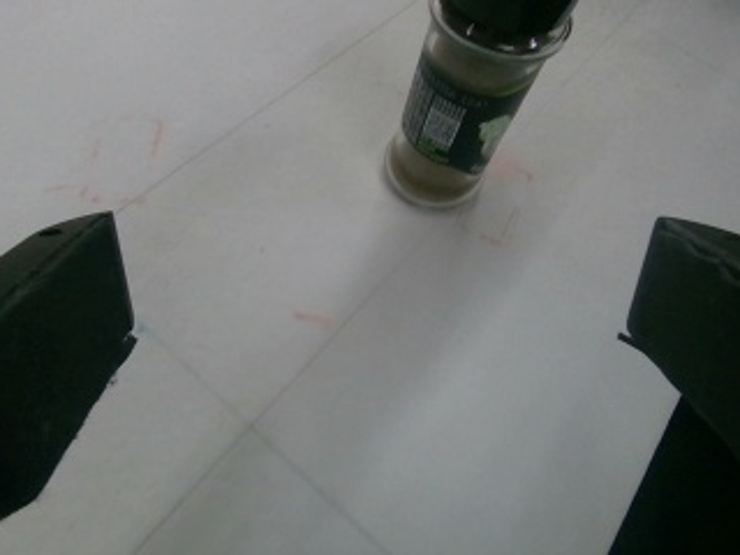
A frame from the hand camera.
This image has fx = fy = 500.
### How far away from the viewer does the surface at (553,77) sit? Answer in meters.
About 0.259 m.

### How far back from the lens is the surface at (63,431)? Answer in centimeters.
About 6.6 cm.

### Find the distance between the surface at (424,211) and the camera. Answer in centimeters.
About 20.6 cm.

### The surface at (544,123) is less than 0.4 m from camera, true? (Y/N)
Y.

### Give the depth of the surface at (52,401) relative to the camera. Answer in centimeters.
About 6.3 cm.

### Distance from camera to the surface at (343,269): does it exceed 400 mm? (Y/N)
N.

